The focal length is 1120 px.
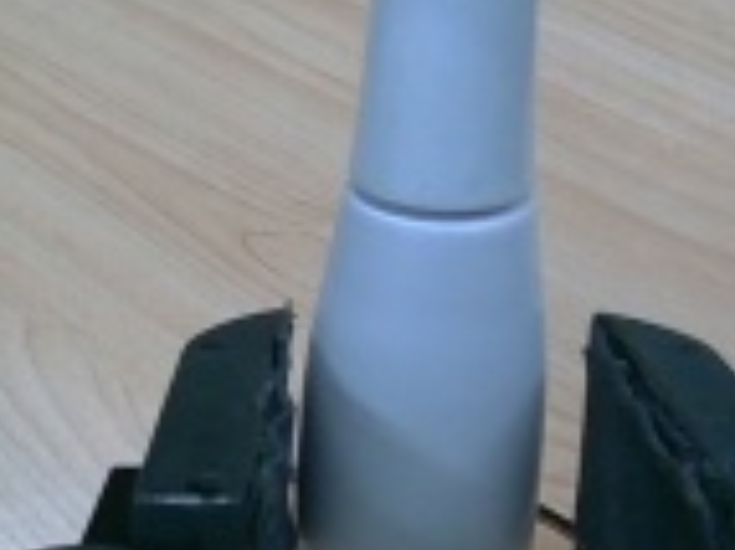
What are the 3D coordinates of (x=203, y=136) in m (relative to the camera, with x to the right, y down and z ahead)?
(-0.044, -0.036, 0.298)

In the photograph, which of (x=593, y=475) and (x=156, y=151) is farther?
(x=156, y=151)

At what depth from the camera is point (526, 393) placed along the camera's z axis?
0.288 ft

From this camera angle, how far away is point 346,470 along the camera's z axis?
0.089 metres

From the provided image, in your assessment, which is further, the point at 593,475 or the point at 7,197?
the point at 7,197

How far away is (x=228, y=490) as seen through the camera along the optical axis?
7.3cm

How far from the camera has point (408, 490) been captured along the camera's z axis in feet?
0.286

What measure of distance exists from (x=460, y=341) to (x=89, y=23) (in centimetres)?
27.0

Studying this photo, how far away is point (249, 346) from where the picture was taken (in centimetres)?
9.6

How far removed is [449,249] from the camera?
0.082 metres

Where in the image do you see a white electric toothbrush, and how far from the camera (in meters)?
(424, 357), 0.084 meters

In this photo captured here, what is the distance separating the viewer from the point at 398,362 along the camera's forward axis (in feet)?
0.277

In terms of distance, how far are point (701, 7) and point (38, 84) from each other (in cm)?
19.0

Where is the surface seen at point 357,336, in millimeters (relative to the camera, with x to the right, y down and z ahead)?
(-1, 5, 86)

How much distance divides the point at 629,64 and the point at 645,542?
0.249 meters

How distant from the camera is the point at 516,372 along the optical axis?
0.283 feet

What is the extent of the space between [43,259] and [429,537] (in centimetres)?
20.3
